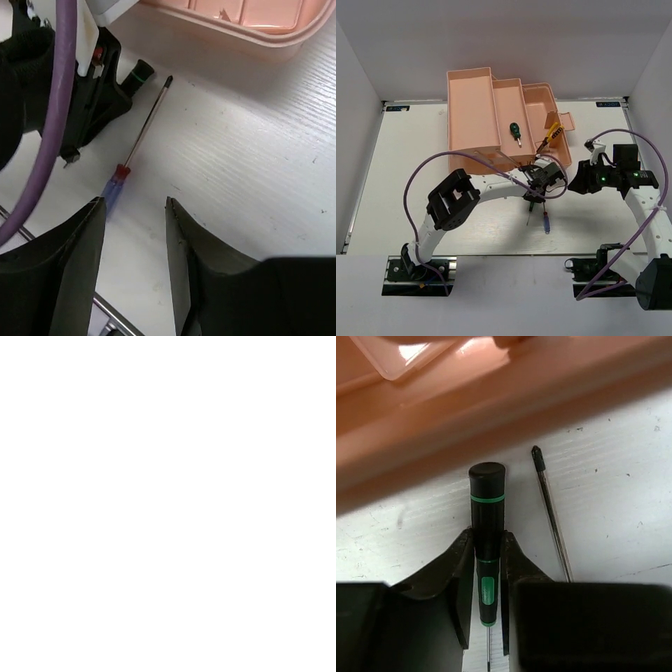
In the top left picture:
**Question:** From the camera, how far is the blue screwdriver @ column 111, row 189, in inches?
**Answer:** 11.8 inches

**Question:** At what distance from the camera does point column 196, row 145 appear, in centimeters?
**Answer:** 27.7 centimeters

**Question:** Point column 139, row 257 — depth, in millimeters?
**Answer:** 308 millimeters

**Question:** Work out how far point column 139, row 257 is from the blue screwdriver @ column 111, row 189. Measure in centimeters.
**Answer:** 7.6 centimeters

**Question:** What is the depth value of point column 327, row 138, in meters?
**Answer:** 0.240 meters

